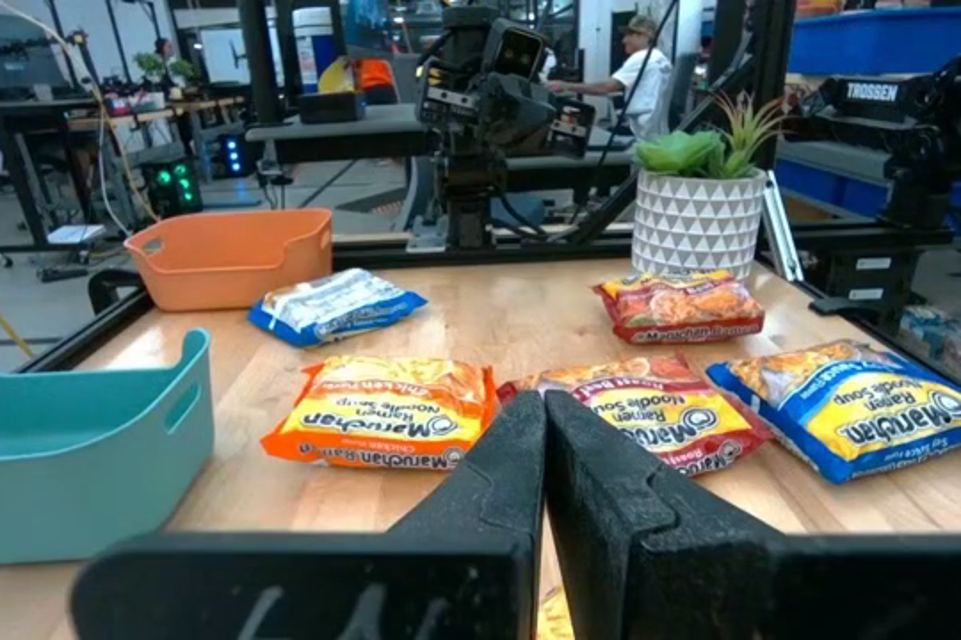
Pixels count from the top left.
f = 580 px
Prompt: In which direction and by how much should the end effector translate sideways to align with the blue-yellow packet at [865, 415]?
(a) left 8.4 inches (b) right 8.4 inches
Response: (b) right 8.4 inches

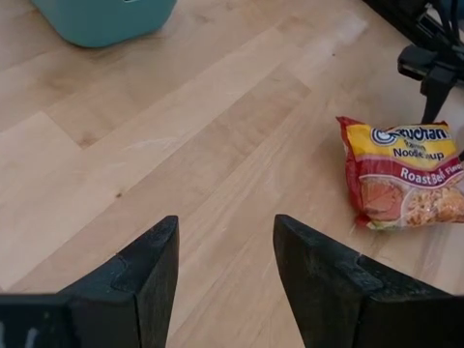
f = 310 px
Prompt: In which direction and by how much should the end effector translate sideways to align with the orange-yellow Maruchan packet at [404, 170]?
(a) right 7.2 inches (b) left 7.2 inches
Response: (a) right 7.2 inches

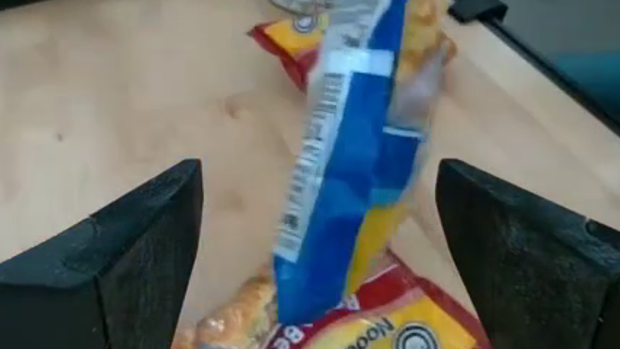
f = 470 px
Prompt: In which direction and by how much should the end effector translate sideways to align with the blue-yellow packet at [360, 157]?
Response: right 0.5 inches

